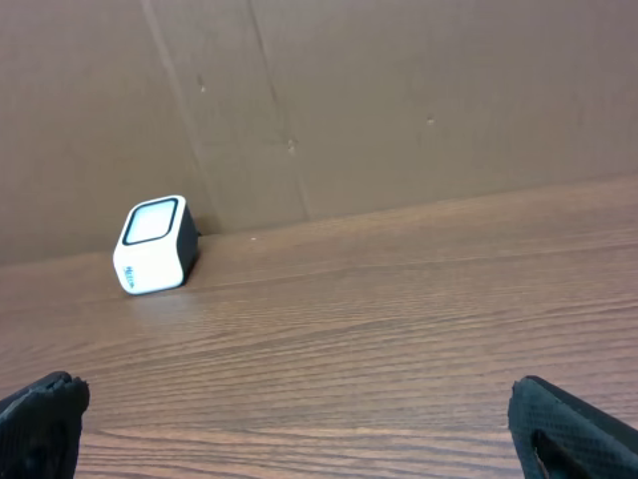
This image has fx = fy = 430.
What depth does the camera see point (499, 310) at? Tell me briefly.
In this image, the depth of point (499, 310) is roughly 38.2cm.

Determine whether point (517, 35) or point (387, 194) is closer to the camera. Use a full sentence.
Of point (517, 35) and point (387, 194), the one in front from the camera's view is point (517, 35).

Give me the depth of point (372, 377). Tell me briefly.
The scene depth at point (372, 377) is 34.6cm.

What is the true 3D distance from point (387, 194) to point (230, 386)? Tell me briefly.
The distance separating point (387, 194) and point (230, 386) is roughly 36.1cm.

